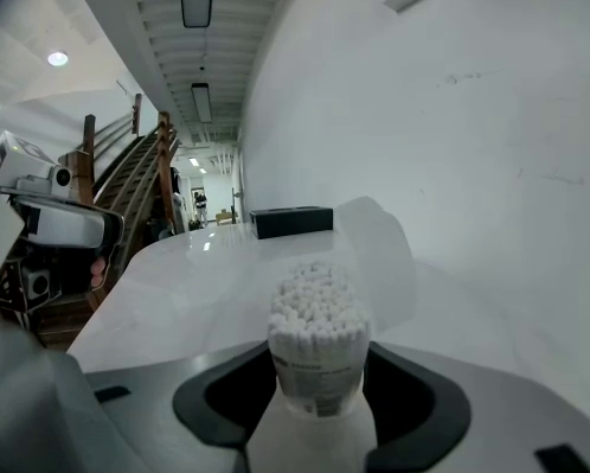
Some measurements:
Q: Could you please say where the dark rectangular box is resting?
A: On the shiny tabletop, near the wall
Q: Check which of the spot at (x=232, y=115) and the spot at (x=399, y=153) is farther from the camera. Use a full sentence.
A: Of the spot at (x=232, y=115) and the spot at (x=399, y=153), the more distant from the viewpoint is the spot at (x=232, y=115).
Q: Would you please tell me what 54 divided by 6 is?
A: Nine
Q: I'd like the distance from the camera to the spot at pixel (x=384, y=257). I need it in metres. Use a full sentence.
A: From the viewpoint of this photo, the spot at pixel (x=384, y=257) is 0.310 m away.
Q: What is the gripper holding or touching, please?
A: A container of cotton swabs
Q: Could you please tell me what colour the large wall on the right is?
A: The wall is white.
